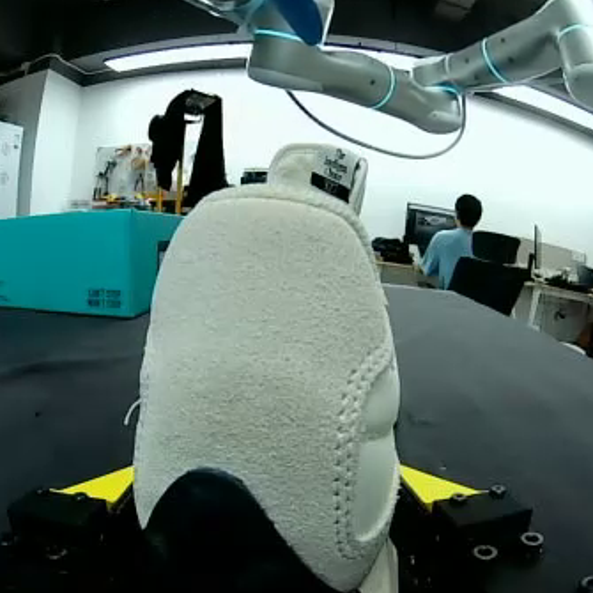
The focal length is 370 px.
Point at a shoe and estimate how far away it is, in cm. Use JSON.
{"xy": [273, 372], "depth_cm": 6.4}
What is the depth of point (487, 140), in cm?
274.5
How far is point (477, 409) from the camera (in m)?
0.254
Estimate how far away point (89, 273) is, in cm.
44.5
